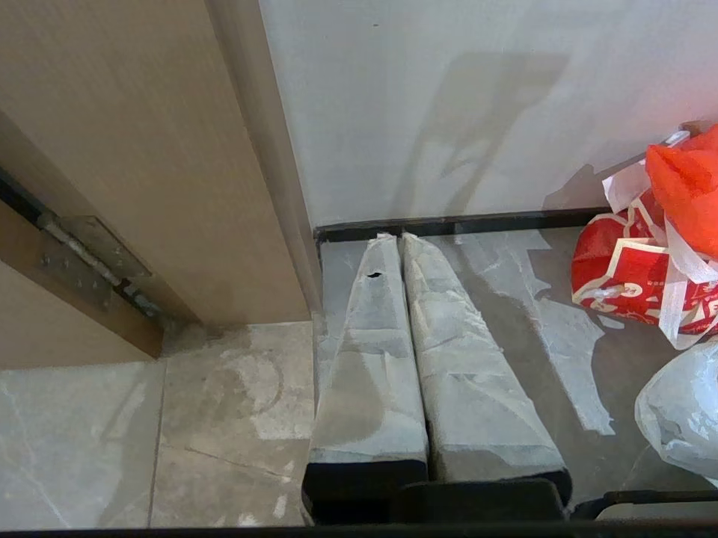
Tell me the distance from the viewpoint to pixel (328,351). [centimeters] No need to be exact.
about 80 centimeters
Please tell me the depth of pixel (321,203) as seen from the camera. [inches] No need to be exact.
about 31 inches
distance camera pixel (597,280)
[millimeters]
about 695 millimeters
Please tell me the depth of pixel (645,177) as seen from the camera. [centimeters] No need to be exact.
about 67 centimeters
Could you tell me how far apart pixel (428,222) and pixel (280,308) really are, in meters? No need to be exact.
about 0.30 meters
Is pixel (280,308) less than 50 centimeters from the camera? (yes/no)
no
